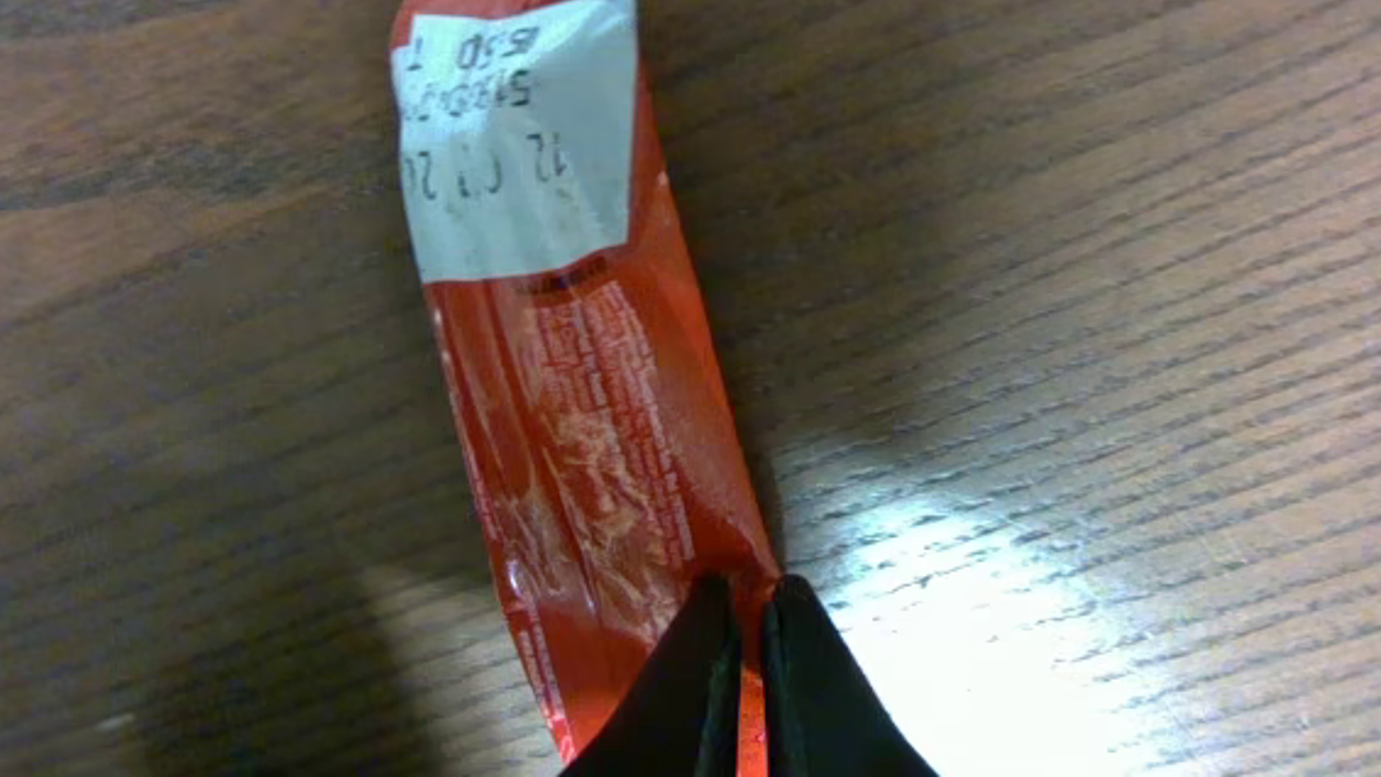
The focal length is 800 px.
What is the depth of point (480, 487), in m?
0.084
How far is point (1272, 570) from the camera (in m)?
0.100
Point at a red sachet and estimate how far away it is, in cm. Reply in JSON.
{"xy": [597, 433], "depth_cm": 8.1}
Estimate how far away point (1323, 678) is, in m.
0.103
